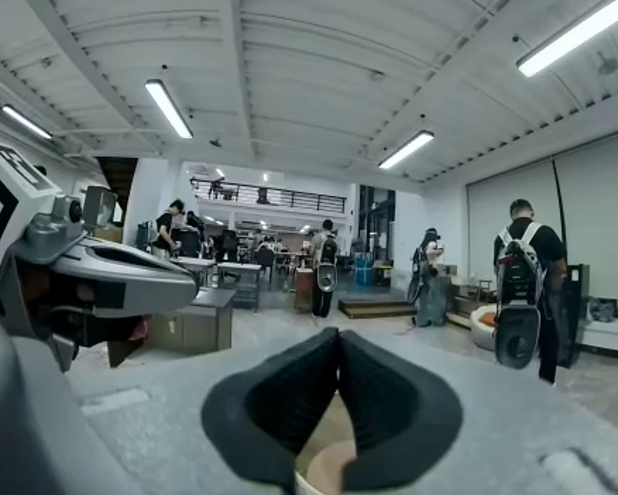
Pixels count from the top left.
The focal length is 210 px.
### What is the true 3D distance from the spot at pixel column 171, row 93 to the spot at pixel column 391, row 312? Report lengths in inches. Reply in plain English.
The spot at pixel column 391, row 312 lies at a distance from the spot at pixel column 171, row 93 of about 194.5 inches.

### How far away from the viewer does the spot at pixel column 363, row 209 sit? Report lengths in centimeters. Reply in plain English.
The spot at pixel column 363, row 209 lies at roughly 577.1 centimeters from the camera.

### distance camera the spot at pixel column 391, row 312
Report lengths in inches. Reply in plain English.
The range from the camera to the spot at pixel column 391, row 312 is 148.7 inches.

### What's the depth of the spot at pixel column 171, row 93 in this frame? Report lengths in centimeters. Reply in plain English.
The spot at pixel column 171, row 93 sits 215.4 centimeters from the camera.

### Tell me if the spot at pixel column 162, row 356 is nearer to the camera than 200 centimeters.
yes

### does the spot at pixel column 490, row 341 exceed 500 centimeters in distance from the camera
no

